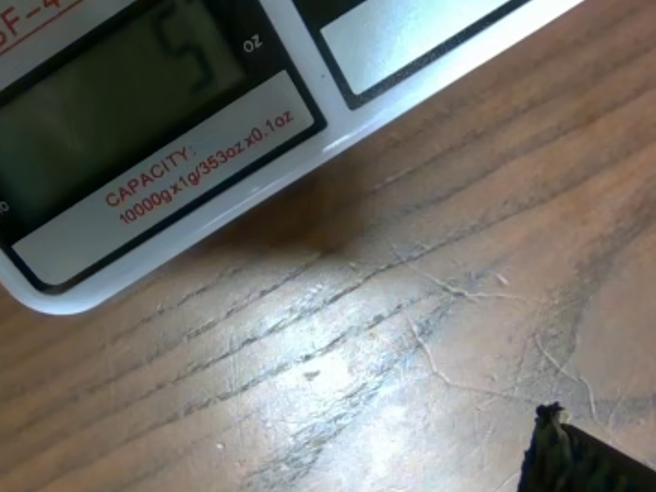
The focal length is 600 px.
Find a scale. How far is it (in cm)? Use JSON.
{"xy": [108, 67], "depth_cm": 11.1}
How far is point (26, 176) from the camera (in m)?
0.116
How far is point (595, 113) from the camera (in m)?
0.140
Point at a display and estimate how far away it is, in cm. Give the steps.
Location: (84, 124)
Edge pixels: (74, 60), (140, 158)
Size in pixels = √((140 - 74)² + (158 - 60)²) = 118 px
Physical size ≈ 2.2 cm
Distance = focal length · physical size / size in pixels = 600 · 2.2 / 118 = 11.2 cm
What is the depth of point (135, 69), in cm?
11.2
